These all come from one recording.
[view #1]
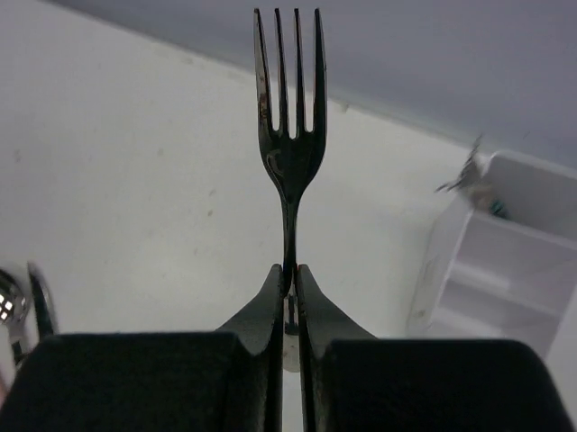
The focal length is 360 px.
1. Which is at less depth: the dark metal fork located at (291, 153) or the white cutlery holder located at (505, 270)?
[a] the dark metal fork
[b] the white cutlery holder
a
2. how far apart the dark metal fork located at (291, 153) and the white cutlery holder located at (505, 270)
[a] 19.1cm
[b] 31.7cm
b
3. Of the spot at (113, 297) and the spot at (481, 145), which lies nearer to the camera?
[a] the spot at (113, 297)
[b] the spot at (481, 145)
a
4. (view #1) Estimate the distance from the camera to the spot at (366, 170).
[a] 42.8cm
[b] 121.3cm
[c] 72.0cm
a
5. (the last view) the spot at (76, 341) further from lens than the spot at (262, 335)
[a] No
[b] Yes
a
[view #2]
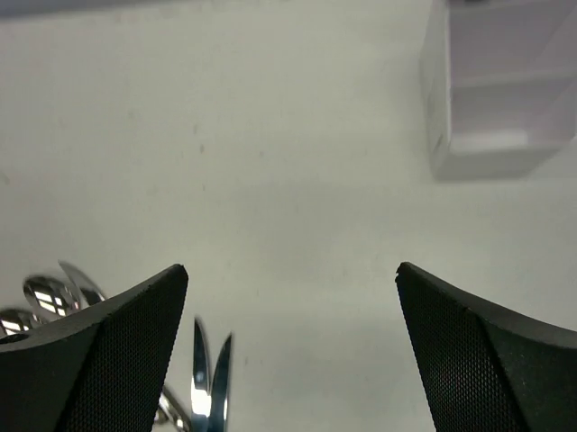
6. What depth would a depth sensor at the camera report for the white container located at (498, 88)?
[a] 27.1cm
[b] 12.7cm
a
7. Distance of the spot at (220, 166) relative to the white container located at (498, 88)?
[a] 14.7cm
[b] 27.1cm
b
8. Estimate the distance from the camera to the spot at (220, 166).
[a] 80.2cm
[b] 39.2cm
b
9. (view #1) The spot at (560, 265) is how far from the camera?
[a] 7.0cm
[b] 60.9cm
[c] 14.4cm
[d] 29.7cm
d
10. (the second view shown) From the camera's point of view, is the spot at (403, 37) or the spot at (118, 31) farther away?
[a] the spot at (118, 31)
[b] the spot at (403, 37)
a
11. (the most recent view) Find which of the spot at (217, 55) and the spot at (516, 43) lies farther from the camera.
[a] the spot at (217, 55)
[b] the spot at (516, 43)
a
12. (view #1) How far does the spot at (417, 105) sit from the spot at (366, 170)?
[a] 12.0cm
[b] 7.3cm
a
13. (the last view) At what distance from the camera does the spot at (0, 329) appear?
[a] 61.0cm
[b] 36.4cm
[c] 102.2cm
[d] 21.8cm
b
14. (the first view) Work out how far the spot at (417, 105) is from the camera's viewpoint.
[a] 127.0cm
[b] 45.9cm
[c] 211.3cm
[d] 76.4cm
b
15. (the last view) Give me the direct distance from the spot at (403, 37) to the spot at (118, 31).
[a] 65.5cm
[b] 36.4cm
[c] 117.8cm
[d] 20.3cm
b
